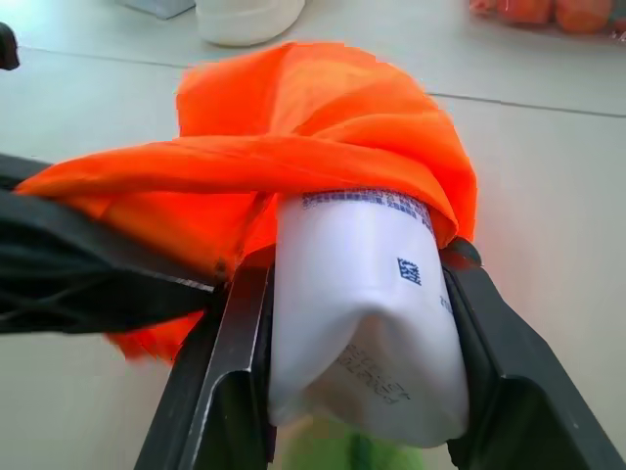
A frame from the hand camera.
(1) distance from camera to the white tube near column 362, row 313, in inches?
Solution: Approx. 2.2 inches.
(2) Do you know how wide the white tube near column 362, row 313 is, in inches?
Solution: Approx. 1.1 inches.
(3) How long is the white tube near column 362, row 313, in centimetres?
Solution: Approx. 4.2 centimetres.
